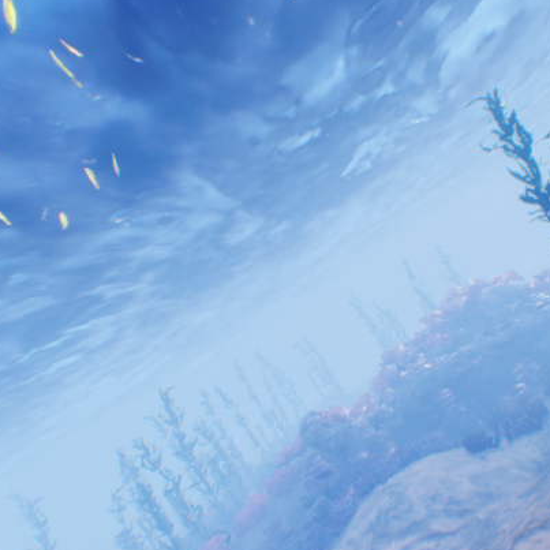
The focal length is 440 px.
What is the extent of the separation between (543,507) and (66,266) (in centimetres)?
1494

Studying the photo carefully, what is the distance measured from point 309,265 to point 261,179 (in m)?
24.7

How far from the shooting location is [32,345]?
2078 cm

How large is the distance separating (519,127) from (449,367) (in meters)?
11.3

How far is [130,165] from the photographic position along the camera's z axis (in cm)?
1224

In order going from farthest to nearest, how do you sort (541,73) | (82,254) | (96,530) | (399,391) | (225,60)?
(96,530), (541,73), (399,391), (82,254), (225,60)

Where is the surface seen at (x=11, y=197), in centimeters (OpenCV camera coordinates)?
(-582, -171, 1103)

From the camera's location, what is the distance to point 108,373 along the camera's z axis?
35.6 metres

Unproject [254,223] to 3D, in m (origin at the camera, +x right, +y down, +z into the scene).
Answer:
(-0.82, -2.46, 21.77)

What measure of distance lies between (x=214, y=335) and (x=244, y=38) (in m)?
40.9

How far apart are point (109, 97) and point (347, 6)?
19.5 ft

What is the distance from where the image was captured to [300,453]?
1917 cm

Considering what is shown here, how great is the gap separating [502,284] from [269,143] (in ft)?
48.2

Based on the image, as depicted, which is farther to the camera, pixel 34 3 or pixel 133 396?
pixel 133 396

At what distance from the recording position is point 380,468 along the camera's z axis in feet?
49.2

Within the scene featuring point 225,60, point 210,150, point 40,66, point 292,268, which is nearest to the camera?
point 40,66

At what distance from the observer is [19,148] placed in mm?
9779

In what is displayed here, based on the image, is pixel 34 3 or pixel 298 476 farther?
pixel 298 476

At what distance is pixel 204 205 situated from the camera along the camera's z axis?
16.8m

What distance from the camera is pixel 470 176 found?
47.4 m

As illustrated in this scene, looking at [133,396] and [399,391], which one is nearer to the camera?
[399,391]

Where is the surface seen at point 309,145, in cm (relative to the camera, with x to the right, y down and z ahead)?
(142, -489, 1689)

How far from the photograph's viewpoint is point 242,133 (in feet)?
44.6
